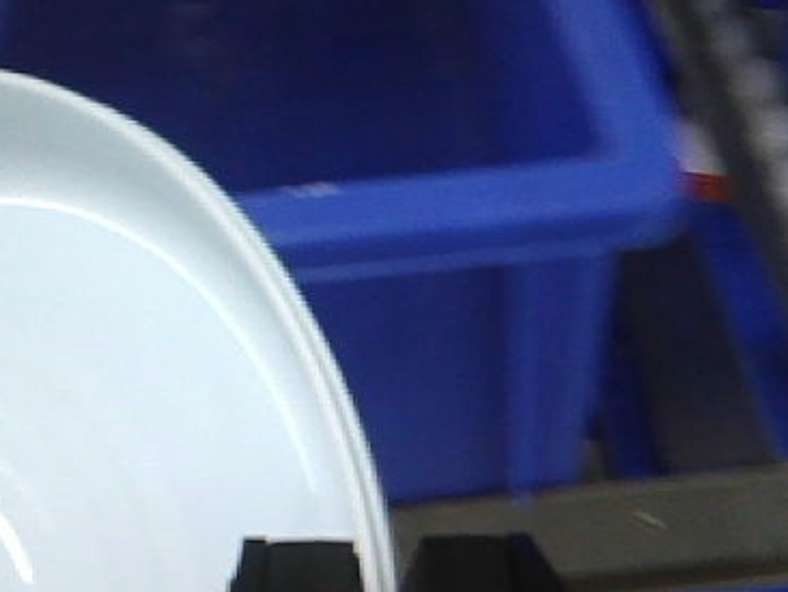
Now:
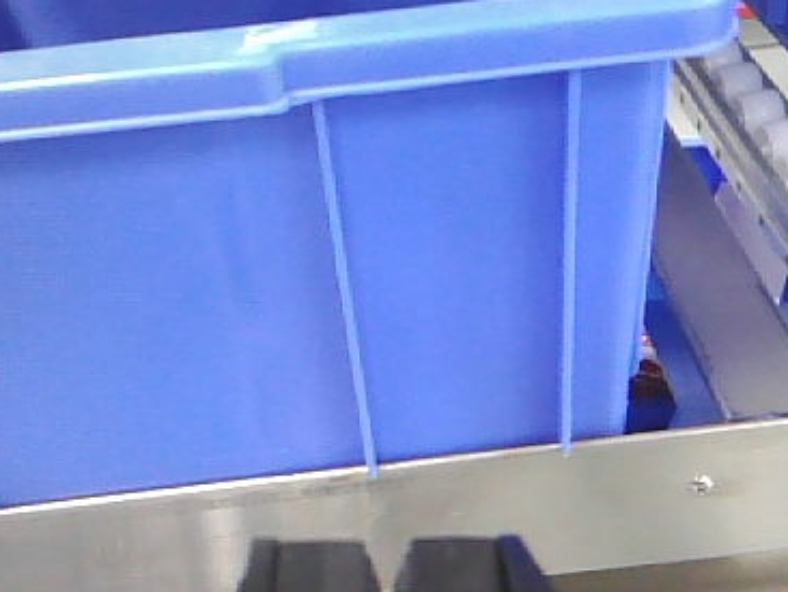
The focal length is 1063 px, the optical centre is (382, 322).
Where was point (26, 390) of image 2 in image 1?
out of view
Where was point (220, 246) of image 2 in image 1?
hidden
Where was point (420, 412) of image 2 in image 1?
hidden
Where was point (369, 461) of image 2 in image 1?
hidden
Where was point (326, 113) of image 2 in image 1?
hidden
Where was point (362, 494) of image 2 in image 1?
hidden
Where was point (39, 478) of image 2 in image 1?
hidden
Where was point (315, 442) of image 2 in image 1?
hidden
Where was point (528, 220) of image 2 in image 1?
[482, 344]
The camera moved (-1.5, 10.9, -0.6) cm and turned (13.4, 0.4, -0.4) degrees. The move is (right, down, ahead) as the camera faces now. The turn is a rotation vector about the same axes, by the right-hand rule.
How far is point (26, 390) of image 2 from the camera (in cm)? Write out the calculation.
In image 1: out of view, so can't triangulate
Depth by eye ≈ 33.7 cm
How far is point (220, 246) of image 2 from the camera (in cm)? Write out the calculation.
In image 1: hidden, so can't triangulate
Depth by eye ≈ 30.8 cm
